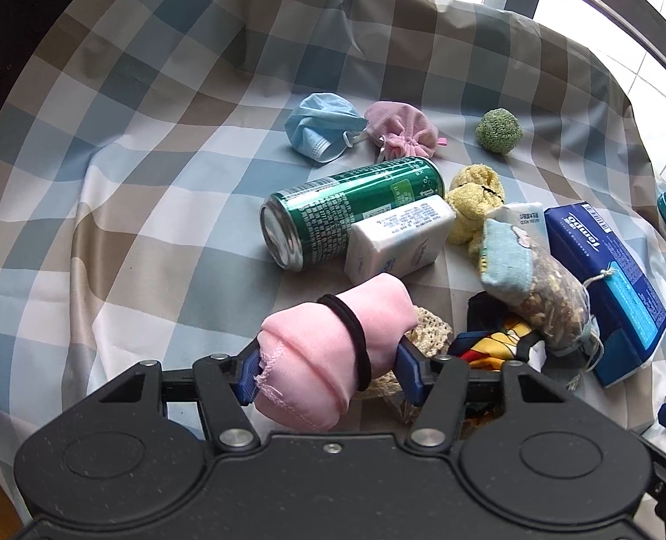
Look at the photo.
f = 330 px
<question>How far is the spot at (x=229, y=122) from me, looking through this camera? A rough figure will do. Say it as you would aloud.</question>
<answer>three hundred sixty-two millimetres</answer>
<question>How far is the spot at (x=605, y=173) from me, looking through this camera? A rough figure will do. Say it as you would aloud.</question>
<answer>four hundred twenty-one millimetres</answer>
<question>How far is the spot at (x=175, y=37) from me, looking through this camera? A rough figure will do. Say it as you would aloud.</question>
<answer>three hundred eighteen millimetres</answer>
<question>How far is the spot at (x=608, y=309) from me, looking through this camera? A rough figure will do. Say it as you would aloud.</question>
<answer>one hundred eighty-eight millimetres</answer>
<question>How far is the spot at (x=192, y=68) from me, looking through this camera? A rough figure will do. Say it as you would aloud.</question>
<answer>three hundred fifty-seven millimetres</answer>
<question>How far is the spot at (x=417, y=126) from me, looking through this camera? A rough figure will do. Say it as you would aloud.</question>
<answer>three hundred thirteen millimetres</answer>
<question>From where this photo was taken, how far away is the spot at (x=534, y=154)? A rough figure will do. Say it as you would aloud.</question>
<answer>four hundred eighteen millimetres</answer>
<question>What's the length of the vector from the spot at (x=534, y=154) to the spot at (x=605, y=173)? A rough figure will do. Say it as you would aloud.</question>
<answer>one hundred eighty-four millimetres</answer>
